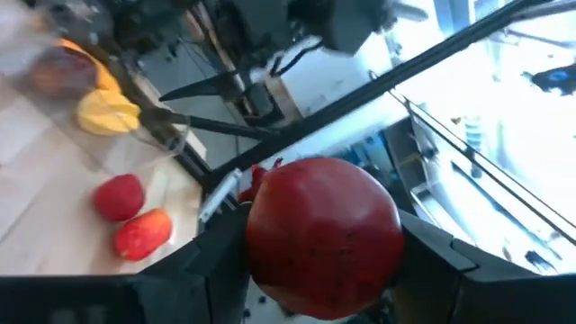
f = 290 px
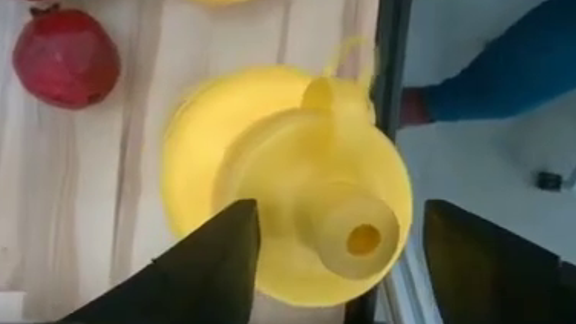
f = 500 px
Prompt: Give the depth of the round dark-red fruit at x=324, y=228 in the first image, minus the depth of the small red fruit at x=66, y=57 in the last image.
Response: -140 mm

